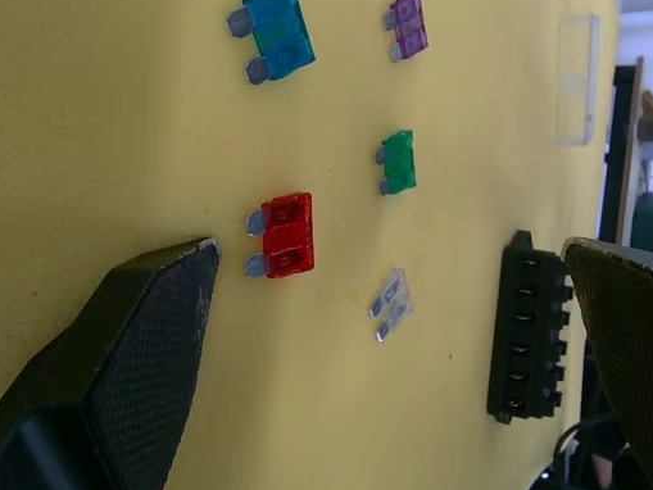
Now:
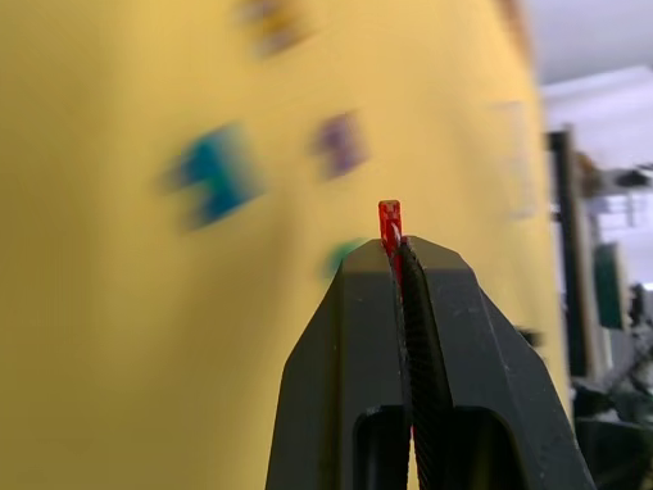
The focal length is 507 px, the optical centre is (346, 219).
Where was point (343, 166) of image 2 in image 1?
[404, 49]
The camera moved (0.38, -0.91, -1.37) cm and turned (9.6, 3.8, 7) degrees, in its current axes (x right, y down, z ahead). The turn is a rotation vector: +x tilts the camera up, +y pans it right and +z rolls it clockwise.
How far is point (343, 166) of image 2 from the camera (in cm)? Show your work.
Match in image 1: (404, 49)
Lens distortion: small
Without the rotation = (404, 49) rotated by (-9.6, -3.8, -7) degrees = (353, 136)
Shift in y = 136 - 166 = -30 px
Pixels from centre = 136 - 219 = -83 px
Depth = (focal length * move down - pixels from centre * move ahead) / shift = (507 * (-0.91) - (-83) * (-1.37)) / (-30) = (-461.37 - 113.71) / (-30) = -575.08 / (-30) = 19.2 cm
